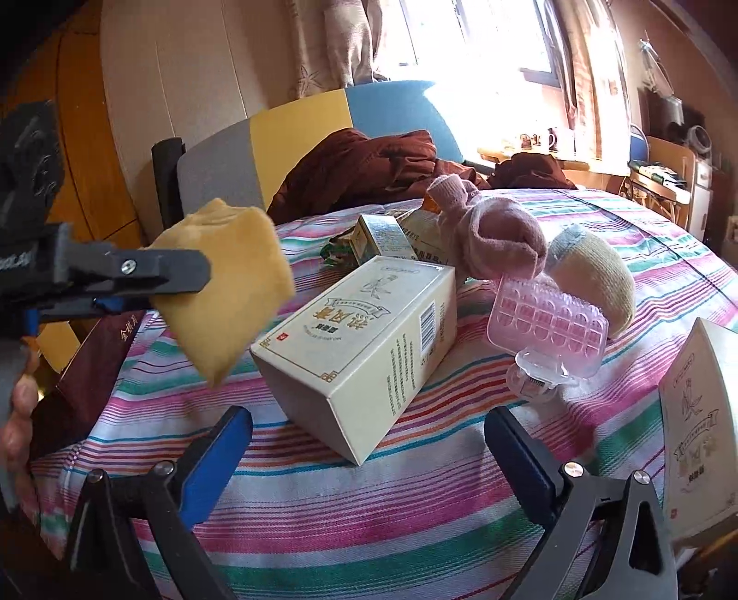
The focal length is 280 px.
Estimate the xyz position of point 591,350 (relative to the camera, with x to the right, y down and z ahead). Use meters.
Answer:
(0.108, 0.012, 0.105)

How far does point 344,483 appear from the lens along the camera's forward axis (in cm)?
10.7

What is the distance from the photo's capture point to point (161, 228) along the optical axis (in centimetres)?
118.4

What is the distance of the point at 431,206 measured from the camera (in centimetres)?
21.6

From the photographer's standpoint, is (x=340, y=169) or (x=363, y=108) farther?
(x=363, y=108)

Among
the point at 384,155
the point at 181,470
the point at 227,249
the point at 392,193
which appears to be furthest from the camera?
the point at 392,193

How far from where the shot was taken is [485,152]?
1.008 meters

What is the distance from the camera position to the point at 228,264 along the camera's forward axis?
11.6cm

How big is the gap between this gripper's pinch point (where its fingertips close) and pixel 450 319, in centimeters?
6.3

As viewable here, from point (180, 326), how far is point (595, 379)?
0.208 meters

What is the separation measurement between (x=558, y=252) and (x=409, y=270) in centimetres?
9.2

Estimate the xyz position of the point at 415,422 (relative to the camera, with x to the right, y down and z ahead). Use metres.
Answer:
(0.022, 0.046, 0.127)

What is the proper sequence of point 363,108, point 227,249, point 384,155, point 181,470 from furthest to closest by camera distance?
1. point 363,108
2. point 384,155
3. point 227,249
4. point 181,470

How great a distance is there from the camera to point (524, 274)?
0.128 m

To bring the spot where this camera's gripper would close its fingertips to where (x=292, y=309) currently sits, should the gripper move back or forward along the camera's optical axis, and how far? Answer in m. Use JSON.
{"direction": "forward", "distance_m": 0.108}

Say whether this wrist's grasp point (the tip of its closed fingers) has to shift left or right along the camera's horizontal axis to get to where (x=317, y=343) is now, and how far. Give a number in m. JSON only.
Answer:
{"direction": "left", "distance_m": 0.021}

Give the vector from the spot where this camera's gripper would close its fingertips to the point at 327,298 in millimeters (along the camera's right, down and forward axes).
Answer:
(-20, -49, 6)

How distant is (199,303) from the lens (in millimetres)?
109

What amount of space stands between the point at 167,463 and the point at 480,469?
0.116 meters

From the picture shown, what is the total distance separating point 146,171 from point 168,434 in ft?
5.252

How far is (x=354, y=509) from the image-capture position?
0.316ft

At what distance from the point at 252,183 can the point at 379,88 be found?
58.8cm

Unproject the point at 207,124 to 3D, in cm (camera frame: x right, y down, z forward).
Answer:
(-75.2, -94.0, 92.5)

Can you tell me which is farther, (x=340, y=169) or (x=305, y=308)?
(x=340, y=169)

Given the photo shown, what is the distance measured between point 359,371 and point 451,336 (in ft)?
0.273

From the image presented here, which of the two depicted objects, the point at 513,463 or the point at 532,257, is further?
the point at 532,257

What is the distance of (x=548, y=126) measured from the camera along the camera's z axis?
87.6 centimetres
